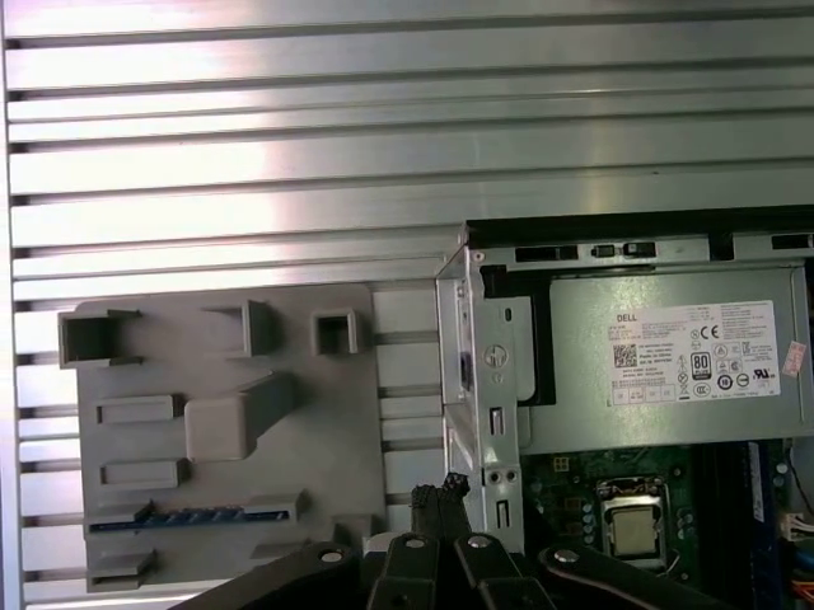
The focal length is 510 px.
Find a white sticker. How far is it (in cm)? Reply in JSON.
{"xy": [696, 352], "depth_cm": 22.2}
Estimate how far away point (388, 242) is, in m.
0.379
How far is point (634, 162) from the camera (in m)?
0.385
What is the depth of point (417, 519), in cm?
14.1
